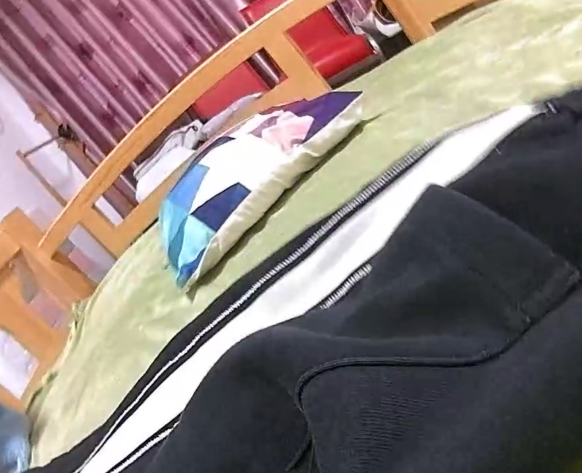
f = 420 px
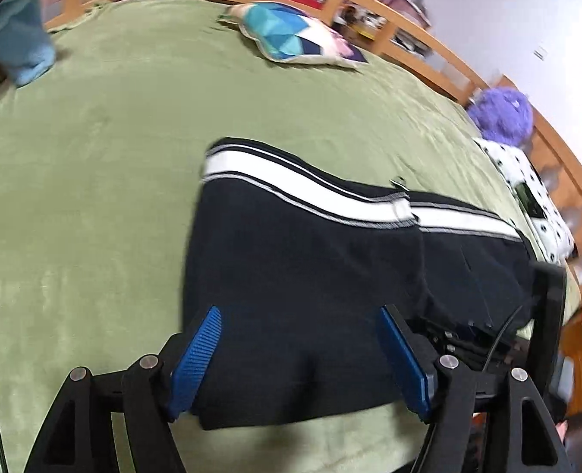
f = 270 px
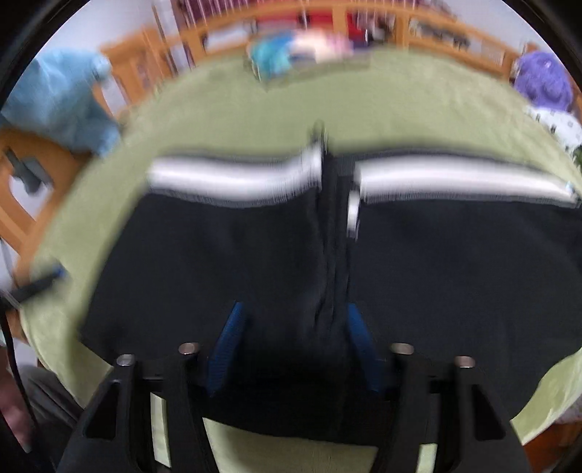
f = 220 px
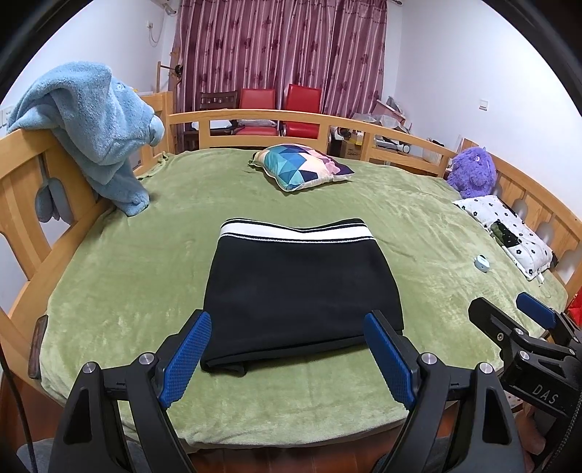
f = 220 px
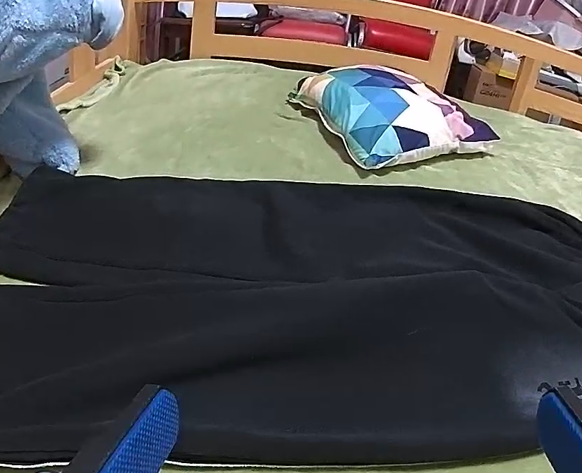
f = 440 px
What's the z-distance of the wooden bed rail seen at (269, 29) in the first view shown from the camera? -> About 833 millimeters.
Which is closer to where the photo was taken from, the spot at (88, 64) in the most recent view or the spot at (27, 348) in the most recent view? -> The spot at (27, 348) in the most recent view.
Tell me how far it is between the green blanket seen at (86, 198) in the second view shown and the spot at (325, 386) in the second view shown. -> About 270 millimeters.
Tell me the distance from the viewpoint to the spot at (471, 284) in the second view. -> About 312 millimeters.
